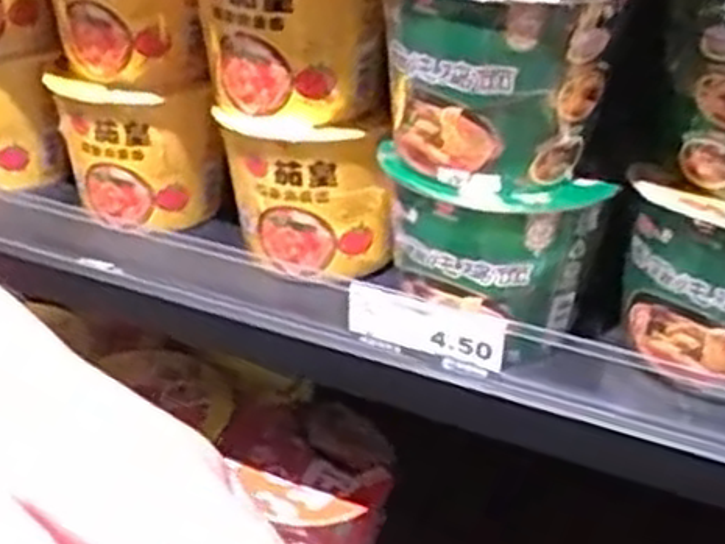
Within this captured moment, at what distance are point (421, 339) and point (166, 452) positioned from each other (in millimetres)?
311

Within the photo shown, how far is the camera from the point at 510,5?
0.462 m

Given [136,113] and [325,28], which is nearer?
[325,28]

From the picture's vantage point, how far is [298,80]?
58.2 centimetres

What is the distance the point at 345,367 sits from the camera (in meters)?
0.596

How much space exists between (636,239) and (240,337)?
23.8cm

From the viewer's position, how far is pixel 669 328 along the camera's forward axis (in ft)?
1.788

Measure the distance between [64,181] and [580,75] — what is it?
1.450ft

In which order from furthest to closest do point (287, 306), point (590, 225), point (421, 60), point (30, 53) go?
point (30, 53), point (287, 306), point (590, 225), point (421, 60)

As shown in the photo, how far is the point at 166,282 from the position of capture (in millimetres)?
656

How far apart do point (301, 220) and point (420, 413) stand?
0.139 m

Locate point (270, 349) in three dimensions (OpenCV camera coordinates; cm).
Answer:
(-5.6, 4.7, 61.5)

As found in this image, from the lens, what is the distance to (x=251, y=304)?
0.629m

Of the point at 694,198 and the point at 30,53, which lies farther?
the point at 30,53

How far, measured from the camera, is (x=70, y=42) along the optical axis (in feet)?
2.188

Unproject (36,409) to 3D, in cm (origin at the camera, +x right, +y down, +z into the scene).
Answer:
(-9.3, 3.9, 28.4)

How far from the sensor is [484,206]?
52.5 centimetres

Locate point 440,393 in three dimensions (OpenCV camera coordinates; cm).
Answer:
(4.4, 6.8, 57.5)

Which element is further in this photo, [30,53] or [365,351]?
[30,53]

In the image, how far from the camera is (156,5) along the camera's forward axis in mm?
643

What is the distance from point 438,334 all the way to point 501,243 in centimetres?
6.9

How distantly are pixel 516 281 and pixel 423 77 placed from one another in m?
0.120

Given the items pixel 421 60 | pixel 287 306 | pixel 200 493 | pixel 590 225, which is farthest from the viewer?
pixel 287 306
